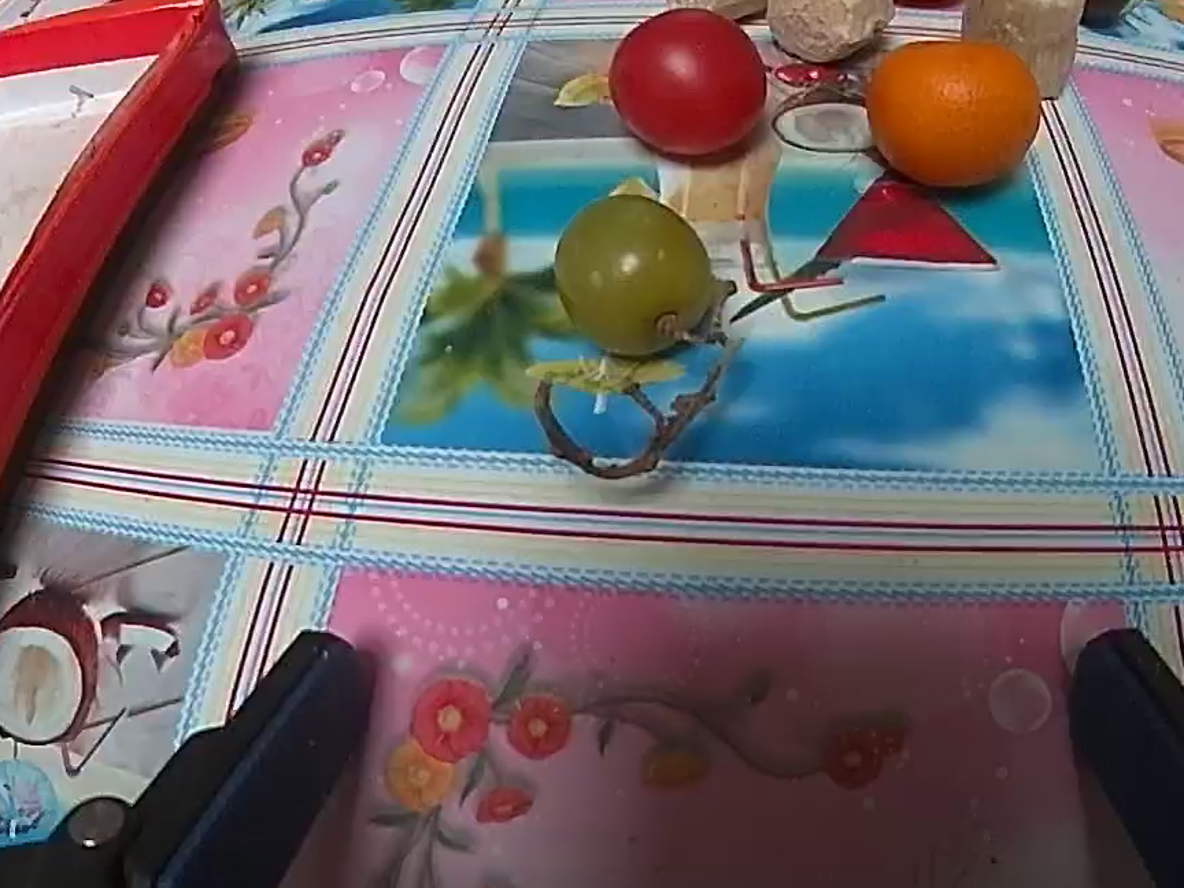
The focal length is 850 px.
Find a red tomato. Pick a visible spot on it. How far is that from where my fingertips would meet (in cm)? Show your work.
Where the fingertips would meet: pixel (714, 624), depth ≈ 13.1 cm
Red tomato: pixel (688, 81), depth ≈ 15.5 cm
Ahead = object depth - fingertip depth = 15.5 - 13.1 = 2.4 cm
Right of the fingertips ≈ -0.5 cm
Down from the fingertips ≈ -9.7 cm
Distance = √(ahead² + right² + down²) = √(2.4² + (-0.5)² + (-9.7)²) = 10.0 cm
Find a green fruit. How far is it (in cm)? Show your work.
Position in the image: (632, 274)
Opposite edges: (596, 202), (668, 345)
Apparent size = √((668 - 596)² + (345 - 202)²) = 160 px
Real size ≈ 2.6 cm
Distance = focal length × real size / apparent size = 850 × 2.6 / 160 = 13.8 cm
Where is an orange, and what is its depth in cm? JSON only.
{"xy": [951, 111], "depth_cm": 14.6}
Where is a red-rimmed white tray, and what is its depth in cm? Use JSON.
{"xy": [43, 270], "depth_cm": 12.5}
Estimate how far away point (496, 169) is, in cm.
17.4
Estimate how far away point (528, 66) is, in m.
0.198
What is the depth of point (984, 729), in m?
0.105
